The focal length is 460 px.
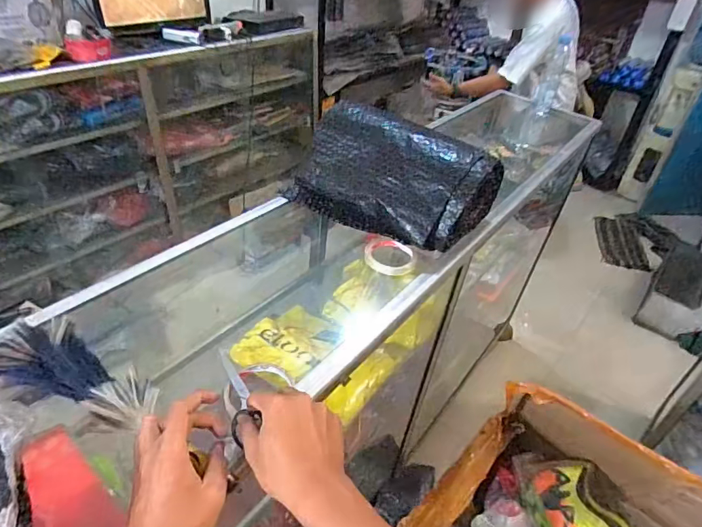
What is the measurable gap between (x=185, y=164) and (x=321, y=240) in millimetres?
1185

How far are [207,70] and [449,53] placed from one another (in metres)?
1.161

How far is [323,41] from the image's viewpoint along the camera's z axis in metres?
2.309

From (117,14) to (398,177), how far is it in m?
1.509

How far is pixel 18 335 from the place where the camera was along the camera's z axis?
21.23 inches

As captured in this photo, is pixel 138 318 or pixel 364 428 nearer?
pixel 364 428

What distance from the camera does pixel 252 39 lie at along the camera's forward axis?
2047mm

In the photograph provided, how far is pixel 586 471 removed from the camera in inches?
28.90

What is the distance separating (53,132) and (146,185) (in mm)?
365

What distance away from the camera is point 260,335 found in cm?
88.8

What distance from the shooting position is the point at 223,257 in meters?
2.639

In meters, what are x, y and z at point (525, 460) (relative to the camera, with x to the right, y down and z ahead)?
(0.295, 0.333, 0.769)

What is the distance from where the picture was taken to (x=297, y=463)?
0.415 meters

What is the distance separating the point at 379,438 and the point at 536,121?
1172 millimetres

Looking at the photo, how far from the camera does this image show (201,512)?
0.407 metres

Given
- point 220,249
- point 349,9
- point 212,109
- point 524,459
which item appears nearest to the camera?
point 524,459

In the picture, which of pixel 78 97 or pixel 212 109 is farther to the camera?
pixel 212 109

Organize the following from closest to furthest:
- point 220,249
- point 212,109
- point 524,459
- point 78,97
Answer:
point 524,459
point 78,97
point 212,109
point 220,249

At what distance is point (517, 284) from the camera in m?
1.961

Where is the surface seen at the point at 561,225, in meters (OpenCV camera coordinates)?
(1.252, -0.225, 2.716)

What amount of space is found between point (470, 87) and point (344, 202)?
4.572 feet

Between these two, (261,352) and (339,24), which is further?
(339,24)

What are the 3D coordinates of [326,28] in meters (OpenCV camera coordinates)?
(-0.121, -1.180, 2.294)
